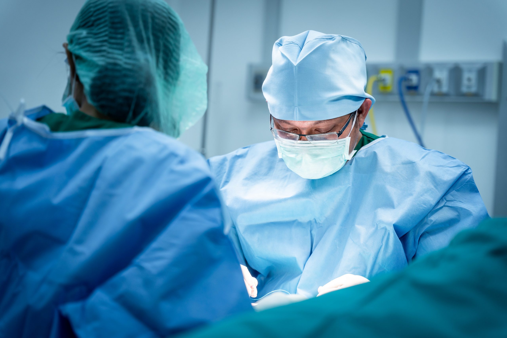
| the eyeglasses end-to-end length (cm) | 14.5 |
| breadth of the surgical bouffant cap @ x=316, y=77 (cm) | 21.2 |
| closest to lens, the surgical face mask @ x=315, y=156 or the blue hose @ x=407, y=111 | surgical face mask |
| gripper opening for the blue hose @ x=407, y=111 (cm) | 1.1 |
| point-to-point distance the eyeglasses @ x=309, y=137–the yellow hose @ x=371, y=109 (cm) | 63.0 |
